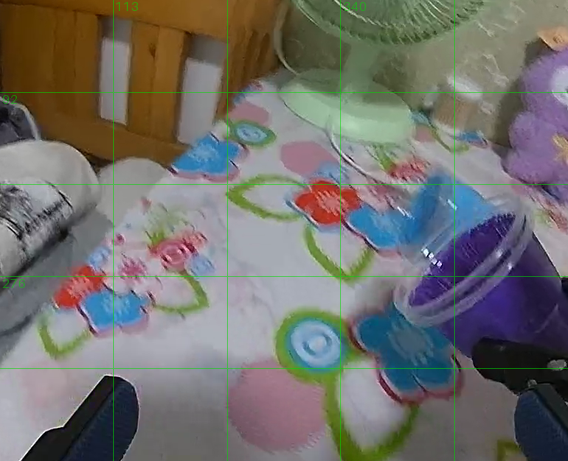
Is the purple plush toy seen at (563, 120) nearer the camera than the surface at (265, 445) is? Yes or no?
no
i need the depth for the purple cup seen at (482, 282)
~0.170m
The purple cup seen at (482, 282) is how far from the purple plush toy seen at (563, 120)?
~0.439m
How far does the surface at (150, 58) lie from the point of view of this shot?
~0.649m
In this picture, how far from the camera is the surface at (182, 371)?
~0.238m
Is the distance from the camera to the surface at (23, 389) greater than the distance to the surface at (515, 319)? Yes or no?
yes
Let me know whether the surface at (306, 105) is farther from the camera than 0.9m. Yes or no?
no
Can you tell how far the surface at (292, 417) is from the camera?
~0.230m
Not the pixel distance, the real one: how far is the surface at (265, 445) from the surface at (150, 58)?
~0.610m
